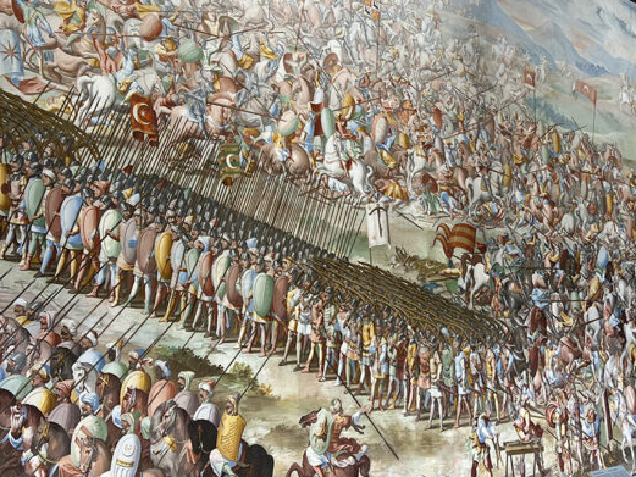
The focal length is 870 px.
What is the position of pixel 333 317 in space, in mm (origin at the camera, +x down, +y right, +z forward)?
(444, 95, 4965)

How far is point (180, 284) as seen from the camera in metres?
4.28

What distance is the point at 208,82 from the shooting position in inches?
179

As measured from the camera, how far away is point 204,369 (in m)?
4.32

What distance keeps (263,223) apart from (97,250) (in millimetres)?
998

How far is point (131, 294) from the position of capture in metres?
4.10

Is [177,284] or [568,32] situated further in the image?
[568,32]

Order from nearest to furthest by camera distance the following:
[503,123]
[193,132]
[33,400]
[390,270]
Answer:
[33,400], [193,132], [390,270], [503,123]

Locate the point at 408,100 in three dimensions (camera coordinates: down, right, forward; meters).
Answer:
(-0.91, 0.60, 5.68)

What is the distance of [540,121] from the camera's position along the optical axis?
676 centimetres

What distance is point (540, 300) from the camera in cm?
649

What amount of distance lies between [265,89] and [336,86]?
1.88 ft

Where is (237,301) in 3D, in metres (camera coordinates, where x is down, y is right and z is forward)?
(0.32, -0.40, 4.50)

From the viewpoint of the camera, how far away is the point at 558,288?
6674 mm

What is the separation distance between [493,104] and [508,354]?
1.83m

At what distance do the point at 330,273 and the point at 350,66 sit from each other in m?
1.30

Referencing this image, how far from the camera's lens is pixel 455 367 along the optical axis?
5718 millimetres

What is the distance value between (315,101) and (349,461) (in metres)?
2.05

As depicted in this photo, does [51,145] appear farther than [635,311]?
No

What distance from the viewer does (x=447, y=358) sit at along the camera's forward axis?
567 cm

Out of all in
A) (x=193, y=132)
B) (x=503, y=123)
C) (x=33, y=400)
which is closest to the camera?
(x=33, y=400)

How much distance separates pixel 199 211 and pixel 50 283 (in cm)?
86

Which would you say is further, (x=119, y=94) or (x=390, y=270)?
(x=390, y=270)
